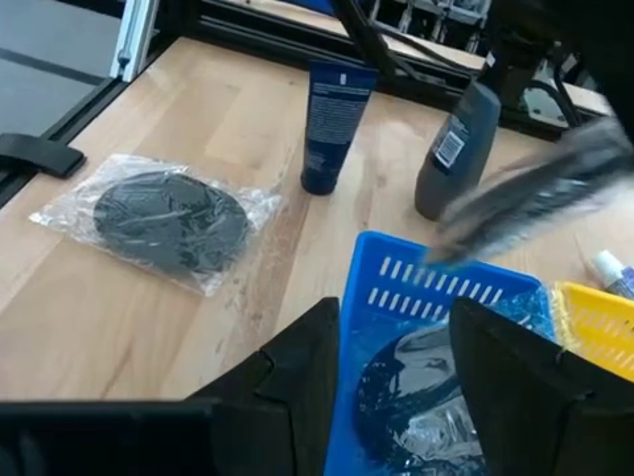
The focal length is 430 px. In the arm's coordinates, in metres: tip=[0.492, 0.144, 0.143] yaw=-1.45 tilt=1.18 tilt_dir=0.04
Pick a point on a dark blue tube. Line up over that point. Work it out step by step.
Dark blue tube: at (342, 83)
Where the gripper would land: below the picture
Gap right in the picture ~ -0.011 m
Gap up in the picture ~ 0.204 m
Picture right, in the arm's axes = (cos(yaw), sin(yaw)) = (cos(-1.45), sin(-1.45)) = (0.121, -0.993)
Picture up, in the arm's axes = (-sin(yaw), cos(yaw)) = (0.993, 0.121)
Move = gap right * picture right + gap up * picture up = -0.011 * (0.121, -0.993) + 0.204 * (0.993, 0.121) = (0.201, 0.036) m
Goal = tip + move = (0.492, 0.144) + (0.201, 0.036) = (0.693, 0.180) m
Distance to move = sqrt(0.201**2 + 0.036**2) = 0.204 m
Lined up already (within 0.02 m)? 0.204 >= 0.02, so no
